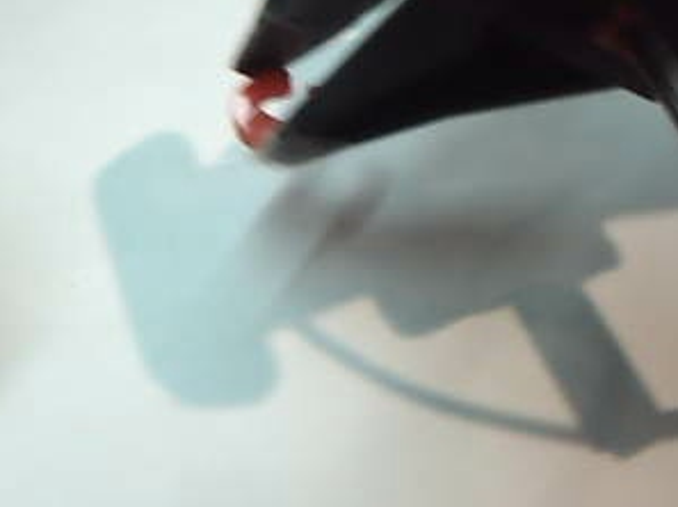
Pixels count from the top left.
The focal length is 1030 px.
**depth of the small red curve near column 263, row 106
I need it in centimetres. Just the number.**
24.2

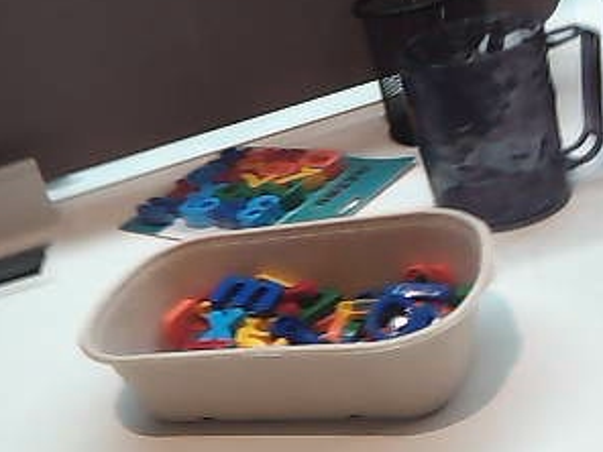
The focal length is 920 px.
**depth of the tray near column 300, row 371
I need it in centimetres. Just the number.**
37.3

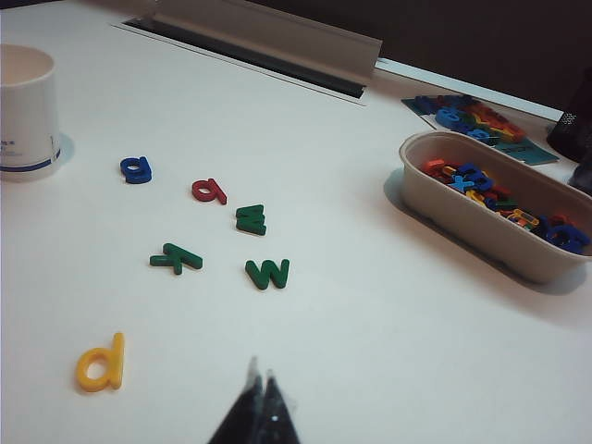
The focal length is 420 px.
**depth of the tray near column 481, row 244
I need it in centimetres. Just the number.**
35.8

